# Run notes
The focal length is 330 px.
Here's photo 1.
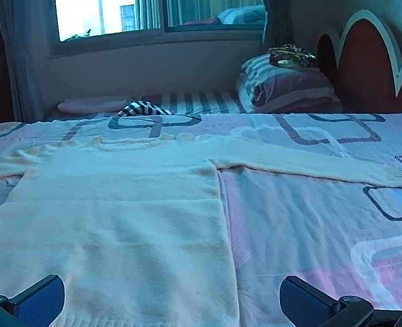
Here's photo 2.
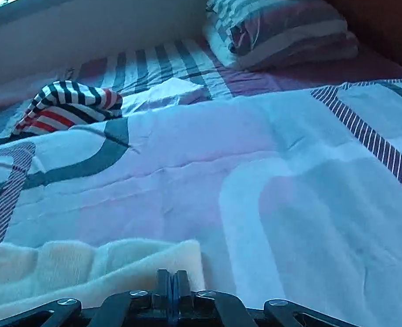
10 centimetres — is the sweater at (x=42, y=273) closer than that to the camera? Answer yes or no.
No
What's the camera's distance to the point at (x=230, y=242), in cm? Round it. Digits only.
19
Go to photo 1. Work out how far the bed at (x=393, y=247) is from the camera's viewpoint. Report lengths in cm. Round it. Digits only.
38
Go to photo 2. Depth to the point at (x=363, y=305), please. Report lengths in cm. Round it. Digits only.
14
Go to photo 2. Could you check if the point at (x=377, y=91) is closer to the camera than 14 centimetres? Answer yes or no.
No
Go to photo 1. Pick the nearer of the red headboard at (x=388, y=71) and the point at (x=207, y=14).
red headboard at (x=388, y=71)
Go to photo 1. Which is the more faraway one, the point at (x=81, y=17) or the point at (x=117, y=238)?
point at (x=81, y=17)
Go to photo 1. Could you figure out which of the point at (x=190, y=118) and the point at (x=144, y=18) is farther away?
point at (x=144, y=18)
